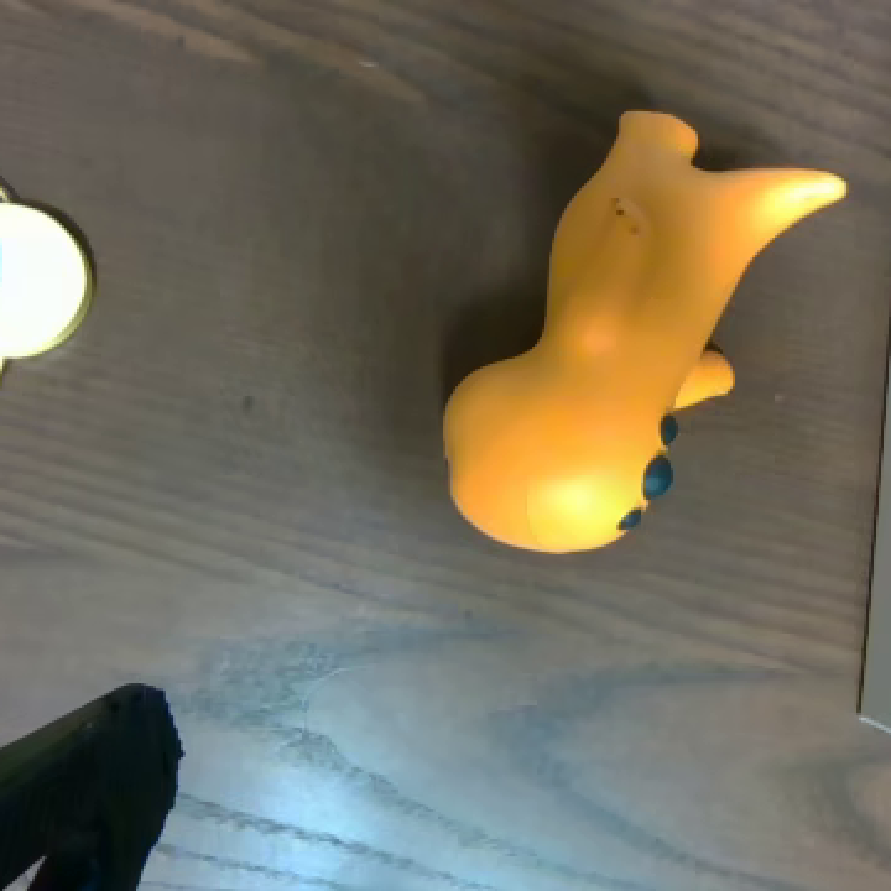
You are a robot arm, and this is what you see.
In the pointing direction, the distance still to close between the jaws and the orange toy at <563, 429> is 13.2 cm.
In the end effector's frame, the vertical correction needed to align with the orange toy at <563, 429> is 2.2 cm down.
